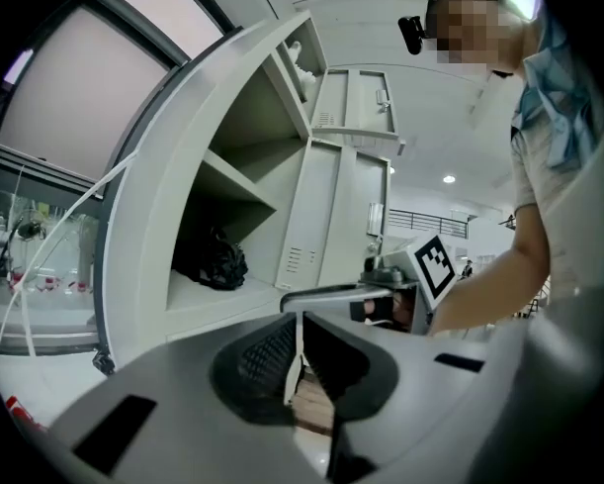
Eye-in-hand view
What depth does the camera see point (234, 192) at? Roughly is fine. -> About 0.31 m.
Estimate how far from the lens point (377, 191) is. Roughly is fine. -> About 0.39 m.
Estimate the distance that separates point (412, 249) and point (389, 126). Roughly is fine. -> 0.45 m or so.
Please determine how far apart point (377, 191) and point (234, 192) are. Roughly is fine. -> Estimated: 0.38 m.
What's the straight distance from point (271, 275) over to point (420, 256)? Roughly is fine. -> Straight line: 0.32 m.
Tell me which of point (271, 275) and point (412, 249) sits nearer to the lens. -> Point (412, 249) is closest.
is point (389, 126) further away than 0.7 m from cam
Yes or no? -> no
